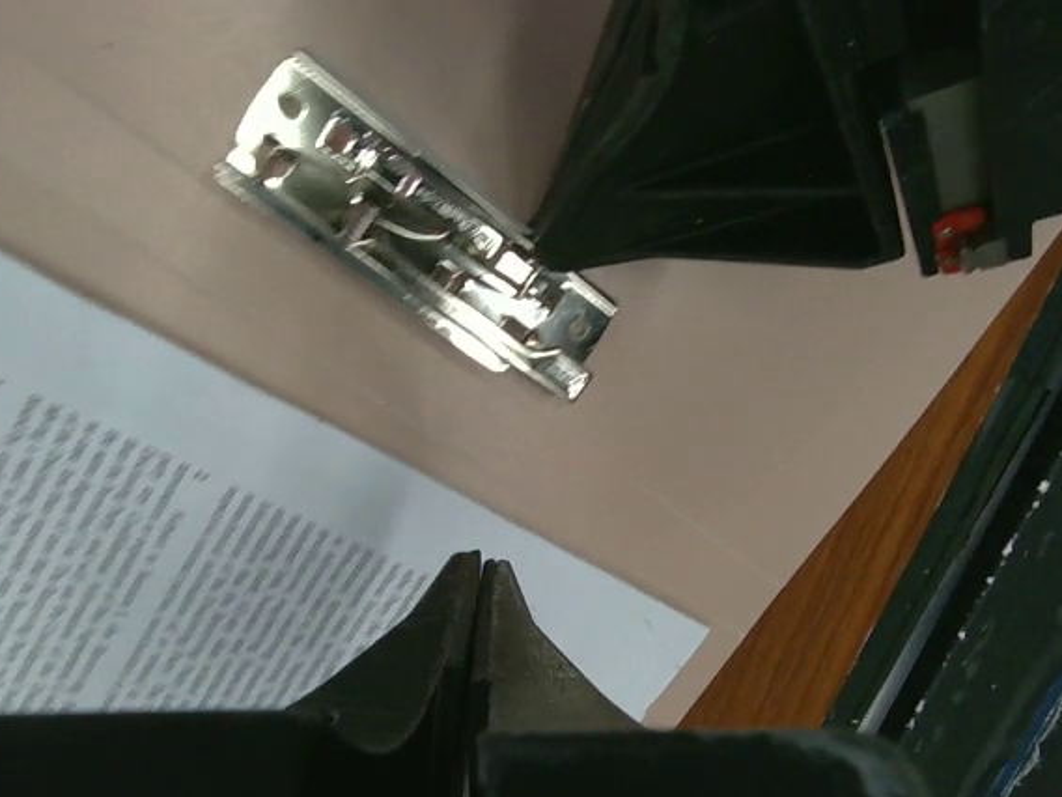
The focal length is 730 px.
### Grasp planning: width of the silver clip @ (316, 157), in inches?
1.2 in

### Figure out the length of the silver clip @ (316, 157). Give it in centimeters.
10.0 cm

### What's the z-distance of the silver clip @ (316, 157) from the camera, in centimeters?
16.9 cm

